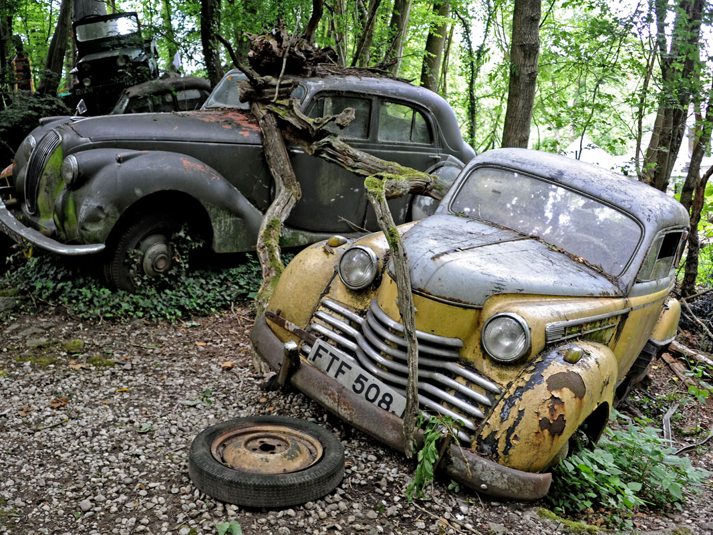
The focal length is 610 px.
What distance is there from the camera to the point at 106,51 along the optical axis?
35.2 ft

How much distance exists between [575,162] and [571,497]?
2.42m

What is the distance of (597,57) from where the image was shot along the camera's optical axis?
9.07 m

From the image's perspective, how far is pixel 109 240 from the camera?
537 centimetres

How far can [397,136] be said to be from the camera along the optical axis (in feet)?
22.0

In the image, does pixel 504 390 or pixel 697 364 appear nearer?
pixel 504 390

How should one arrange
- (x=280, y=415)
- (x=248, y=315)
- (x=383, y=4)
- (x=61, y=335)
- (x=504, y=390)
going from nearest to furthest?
(x=504, y=390)
(x=280, y=415)
(x=61, y=335)
(x=248, y=315)
(x=383, y=4)

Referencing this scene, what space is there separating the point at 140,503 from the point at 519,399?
194cm

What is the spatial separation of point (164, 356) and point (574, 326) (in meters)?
3.12

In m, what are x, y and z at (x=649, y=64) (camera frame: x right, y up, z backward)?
(4.15, 2.87, -8.61)

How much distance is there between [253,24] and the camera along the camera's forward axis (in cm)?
849

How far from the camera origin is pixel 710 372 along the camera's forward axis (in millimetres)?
6049

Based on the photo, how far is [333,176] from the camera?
21.0 ft

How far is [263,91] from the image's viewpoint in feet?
20.2

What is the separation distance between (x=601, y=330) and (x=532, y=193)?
44.3 inches

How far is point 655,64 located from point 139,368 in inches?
444

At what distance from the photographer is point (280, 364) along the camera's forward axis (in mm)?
3761

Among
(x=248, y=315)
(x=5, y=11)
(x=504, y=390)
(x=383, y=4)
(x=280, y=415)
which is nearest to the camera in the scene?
(x=504, y=390)

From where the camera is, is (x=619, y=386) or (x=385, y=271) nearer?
(x=385, y=271)

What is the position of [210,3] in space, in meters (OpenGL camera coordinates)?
(-2.02, 3.67, -8.42)

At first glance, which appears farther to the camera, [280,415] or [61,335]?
[61,335]

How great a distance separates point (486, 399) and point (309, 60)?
4680mm

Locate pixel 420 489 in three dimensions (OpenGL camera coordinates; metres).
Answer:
(0.32, -1.10, -3.02)
